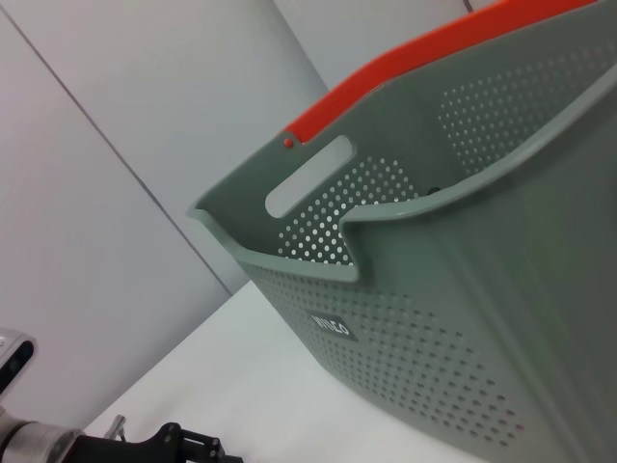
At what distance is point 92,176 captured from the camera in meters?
0.801

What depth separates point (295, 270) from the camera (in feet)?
1.112

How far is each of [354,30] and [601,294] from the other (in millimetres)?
586

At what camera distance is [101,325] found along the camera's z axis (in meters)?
0.816

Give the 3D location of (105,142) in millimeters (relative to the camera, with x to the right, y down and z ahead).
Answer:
(-287, -126, 808)

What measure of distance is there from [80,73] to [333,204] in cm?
43.8

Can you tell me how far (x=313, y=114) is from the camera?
558 millimetres

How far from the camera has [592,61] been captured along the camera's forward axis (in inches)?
15.67

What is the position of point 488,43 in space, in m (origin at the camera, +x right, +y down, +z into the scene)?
(0.136, -0.149, 0.462)

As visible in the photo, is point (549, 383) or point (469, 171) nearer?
point (549, 383)

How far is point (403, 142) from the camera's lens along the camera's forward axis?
57.6 cm

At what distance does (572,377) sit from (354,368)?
0.189m

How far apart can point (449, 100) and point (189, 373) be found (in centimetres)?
44.9

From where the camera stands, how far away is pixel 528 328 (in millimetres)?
235

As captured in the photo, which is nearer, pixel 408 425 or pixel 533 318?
pixel 533 318

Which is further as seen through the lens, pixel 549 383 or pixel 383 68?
pixel 383 68

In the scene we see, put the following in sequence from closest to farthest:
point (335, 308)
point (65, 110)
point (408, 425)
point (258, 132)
point (335, 308) < point (408, 425) < point (65, 110) < point (258, 132)

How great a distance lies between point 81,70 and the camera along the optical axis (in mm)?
787

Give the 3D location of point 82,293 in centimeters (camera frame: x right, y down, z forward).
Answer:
(-31.6, 8.1, 80.2)

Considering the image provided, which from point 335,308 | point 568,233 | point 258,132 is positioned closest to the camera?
point 568,233

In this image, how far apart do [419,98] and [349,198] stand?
4.50 inches

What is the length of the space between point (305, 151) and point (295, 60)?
0.423 meters

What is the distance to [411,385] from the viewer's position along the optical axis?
1.132 feet
